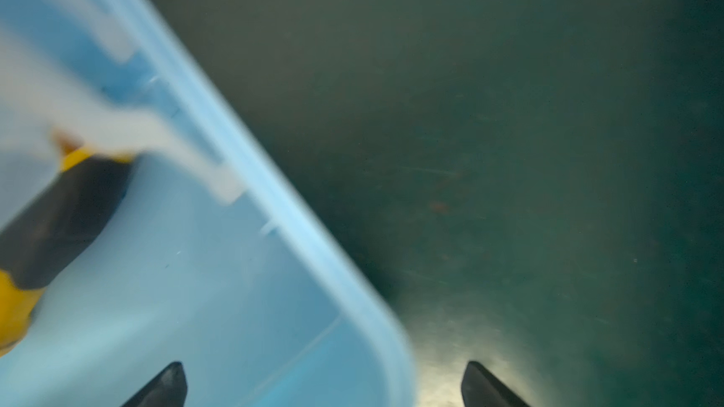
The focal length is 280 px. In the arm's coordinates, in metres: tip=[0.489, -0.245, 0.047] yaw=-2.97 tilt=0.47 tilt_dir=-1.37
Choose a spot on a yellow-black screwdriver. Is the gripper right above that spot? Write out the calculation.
Yellow-black screwdriver: pixel (35, 248)
Going straight down, the gripper lands at: (326, 343)
Offset right in the image ≈ -0.108 m
Offset up in the image ≈ 0.043 m
Image right, in the arm's axes = (cos(yaw), sin(yaw)) = (cos(-2.97), sin(-2.97)) = (-0.985, -0.171)
Image up, in the arm's axes = (-sin(yaw), cos(yaw)) = (0.171, -0.985)
Move = offset right × image right + offset up × image up = -0.108 × (-0.985, -0.171) + 0.043 × (0.171, -0.985) = (0.114, -0.024) m
Target = tip + move = (0.489, -0.245) + (0.114, -0.024) = (0.603, -0.269) m
Length of the move = √(0.114² + (-0.024)²) = 0.116 m
Lined up (within 0.02 m)? 0.116 ≥ 0.02, so no
